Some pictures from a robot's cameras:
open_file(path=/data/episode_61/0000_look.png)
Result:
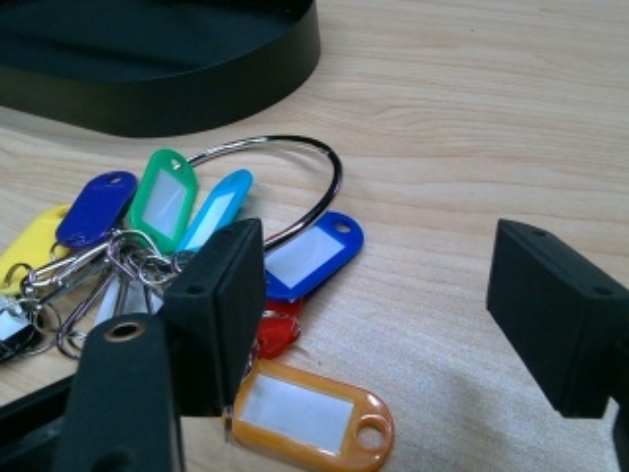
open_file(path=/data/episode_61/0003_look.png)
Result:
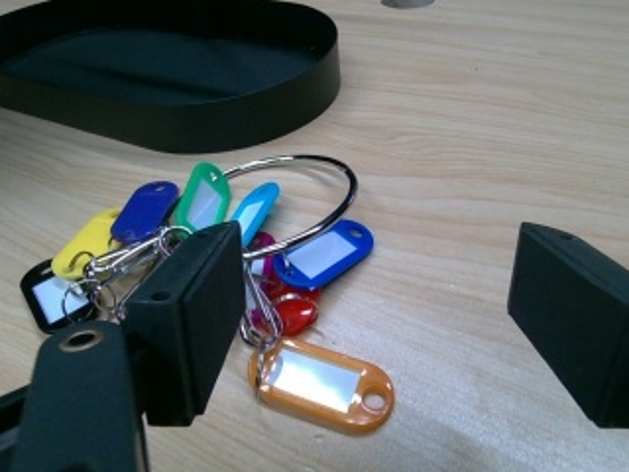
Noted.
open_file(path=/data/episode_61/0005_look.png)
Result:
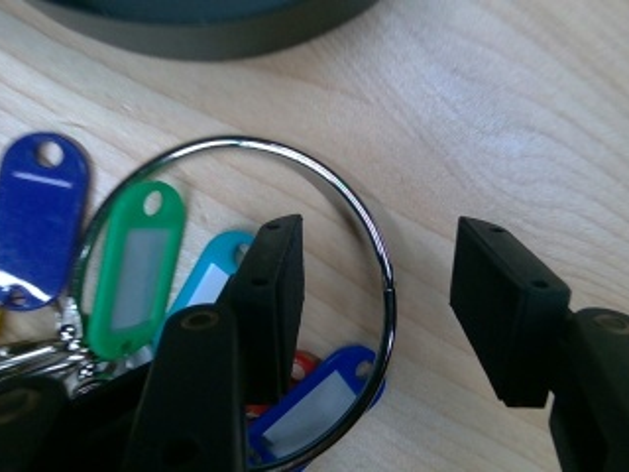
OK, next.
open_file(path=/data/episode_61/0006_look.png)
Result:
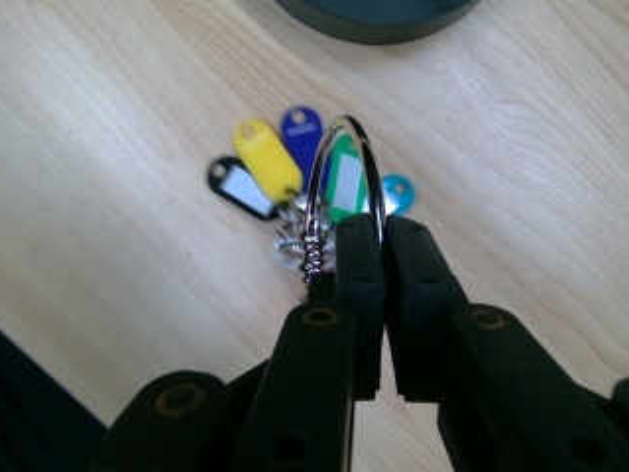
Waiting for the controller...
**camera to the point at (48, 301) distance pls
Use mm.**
243 millimeters

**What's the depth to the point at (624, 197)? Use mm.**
230 millimeters

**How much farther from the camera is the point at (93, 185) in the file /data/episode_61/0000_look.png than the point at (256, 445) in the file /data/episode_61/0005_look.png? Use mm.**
67 millimeters

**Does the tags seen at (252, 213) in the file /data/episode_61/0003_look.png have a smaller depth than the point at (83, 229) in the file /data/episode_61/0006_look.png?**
yes

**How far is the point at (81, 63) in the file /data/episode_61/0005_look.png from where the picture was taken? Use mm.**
117 millimeters

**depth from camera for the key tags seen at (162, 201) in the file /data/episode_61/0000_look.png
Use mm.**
162 millimeters

